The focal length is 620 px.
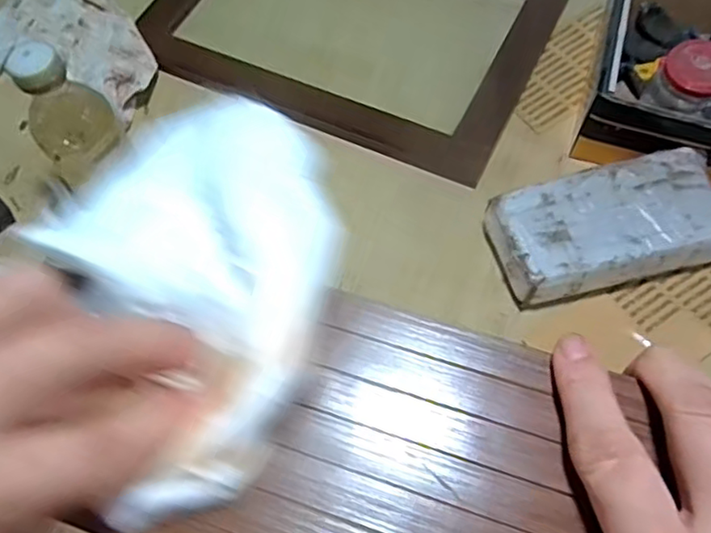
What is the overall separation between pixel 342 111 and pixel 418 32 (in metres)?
0.146

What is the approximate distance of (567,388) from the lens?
0.197 metres

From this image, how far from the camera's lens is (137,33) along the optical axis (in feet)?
2.538

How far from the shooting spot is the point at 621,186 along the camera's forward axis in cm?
60.2

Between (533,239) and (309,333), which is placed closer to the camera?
(309,333)

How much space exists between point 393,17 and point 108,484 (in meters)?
0.727

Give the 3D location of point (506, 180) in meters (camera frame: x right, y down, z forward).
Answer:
(0.165, -0.092, 0.691)

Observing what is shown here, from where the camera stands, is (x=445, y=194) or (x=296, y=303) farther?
(x=445, y=194)

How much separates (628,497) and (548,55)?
706 millimetres

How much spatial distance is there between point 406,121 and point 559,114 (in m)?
0.178

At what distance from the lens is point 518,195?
0.608m

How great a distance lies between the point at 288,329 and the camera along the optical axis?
0.198 metres

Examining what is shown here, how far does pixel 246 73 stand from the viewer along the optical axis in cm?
75.6

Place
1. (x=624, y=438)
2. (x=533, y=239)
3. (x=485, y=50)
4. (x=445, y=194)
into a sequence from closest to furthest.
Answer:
(x=624, y=438), (x=533, y=239), (x=445, y=194), (x=485, y=50)

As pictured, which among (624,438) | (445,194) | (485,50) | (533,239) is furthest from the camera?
(485,50)

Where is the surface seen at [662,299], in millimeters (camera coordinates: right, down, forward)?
(299, 33, 614)

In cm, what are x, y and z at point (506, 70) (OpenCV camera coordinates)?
(17.6, -22.8, 75.1)

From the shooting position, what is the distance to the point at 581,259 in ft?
1.879

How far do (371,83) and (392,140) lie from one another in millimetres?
86

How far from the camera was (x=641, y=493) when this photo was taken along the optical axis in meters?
0.169

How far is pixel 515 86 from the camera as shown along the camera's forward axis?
2.453ft

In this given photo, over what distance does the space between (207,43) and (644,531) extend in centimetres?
76.0

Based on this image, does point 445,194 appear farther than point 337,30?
No
